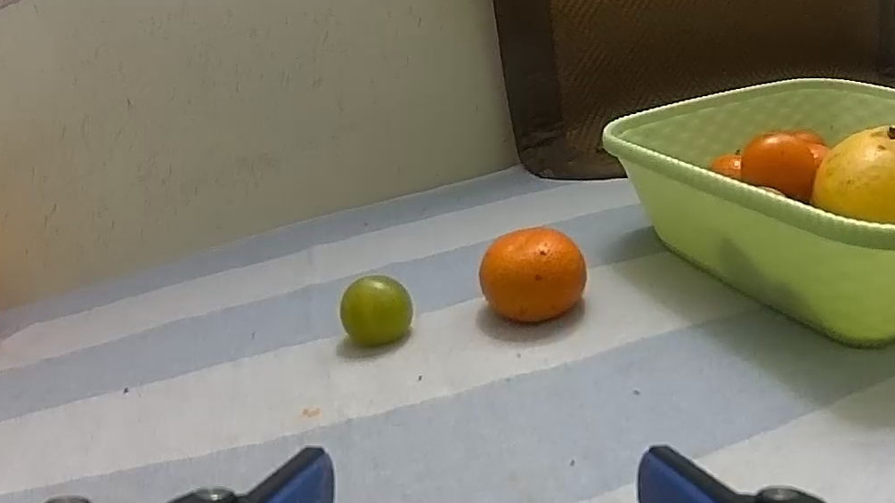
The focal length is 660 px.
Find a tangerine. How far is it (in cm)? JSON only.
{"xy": [532, 274], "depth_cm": 24.6}
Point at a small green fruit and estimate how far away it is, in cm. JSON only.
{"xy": [375, 310], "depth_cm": 25.6}
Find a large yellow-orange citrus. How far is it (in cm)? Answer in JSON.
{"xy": [884, 174], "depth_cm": 21.1}
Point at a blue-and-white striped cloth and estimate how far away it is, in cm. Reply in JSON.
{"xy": [121, 450], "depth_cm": 22.8}
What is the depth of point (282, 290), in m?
0.337
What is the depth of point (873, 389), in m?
0.192
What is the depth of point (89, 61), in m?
0.358
